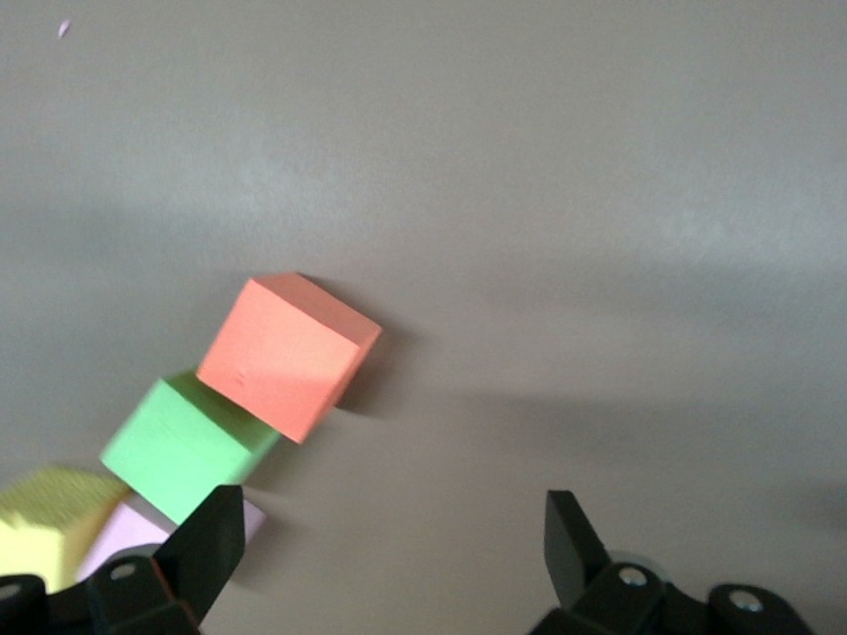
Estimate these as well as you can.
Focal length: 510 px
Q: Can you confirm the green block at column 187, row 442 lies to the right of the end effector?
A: no
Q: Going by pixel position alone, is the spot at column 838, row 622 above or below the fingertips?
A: below
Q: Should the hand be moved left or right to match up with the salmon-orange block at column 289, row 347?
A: left
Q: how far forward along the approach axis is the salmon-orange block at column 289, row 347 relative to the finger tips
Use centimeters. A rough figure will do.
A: 9 cm
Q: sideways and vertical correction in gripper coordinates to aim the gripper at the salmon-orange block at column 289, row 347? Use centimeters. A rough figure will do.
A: 6 cm to the left, 4 cm up
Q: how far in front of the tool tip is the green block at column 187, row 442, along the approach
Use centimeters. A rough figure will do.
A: 10 cm
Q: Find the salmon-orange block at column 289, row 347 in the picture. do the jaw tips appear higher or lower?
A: lower
